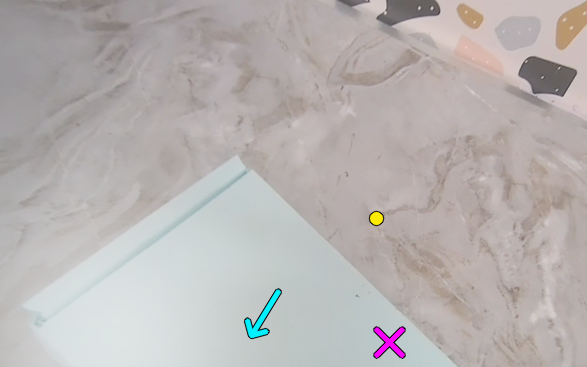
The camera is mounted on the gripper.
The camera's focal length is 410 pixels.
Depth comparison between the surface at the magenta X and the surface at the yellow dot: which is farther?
the surface at the yellow dot
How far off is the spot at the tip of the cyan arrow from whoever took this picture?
approximately 6.8 inches
